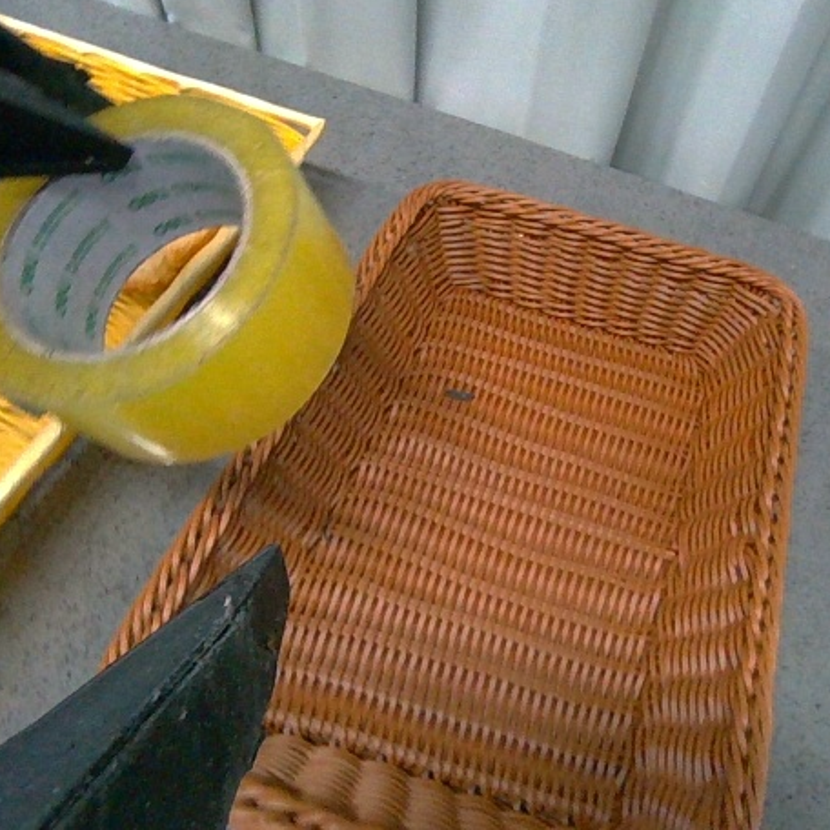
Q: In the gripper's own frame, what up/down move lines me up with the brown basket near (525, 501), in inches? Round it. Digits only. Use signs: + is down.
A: 6
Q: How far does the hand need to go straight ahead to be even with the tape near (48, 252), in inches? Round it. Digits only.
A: 6
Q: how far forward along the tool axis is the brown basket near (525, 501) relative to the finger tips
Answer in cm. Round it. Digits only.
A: 22
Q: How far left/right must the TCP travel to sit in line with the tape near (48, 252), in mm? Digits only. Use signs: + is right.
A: -160
